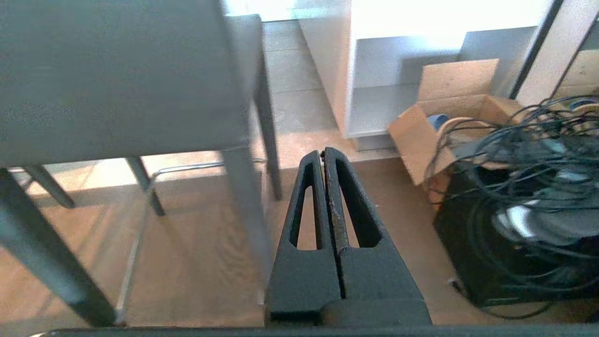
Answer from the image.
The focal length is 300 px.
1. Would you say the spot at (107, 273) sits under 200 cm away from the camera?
Yes
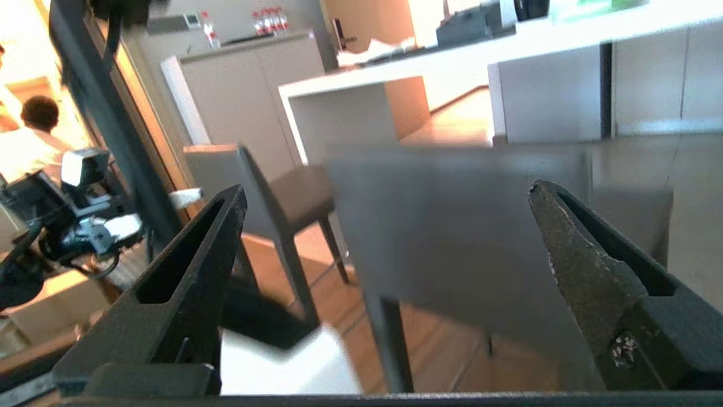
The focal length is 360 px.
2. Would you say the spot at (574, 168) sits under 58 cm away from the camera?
Yes
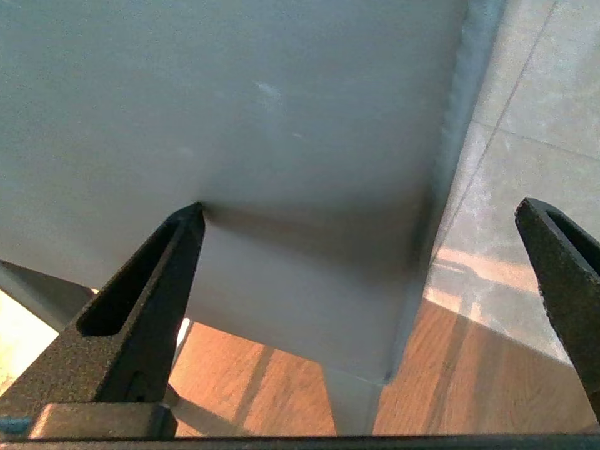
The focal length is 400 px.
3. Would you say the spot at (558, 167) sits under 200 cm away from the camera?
Yes
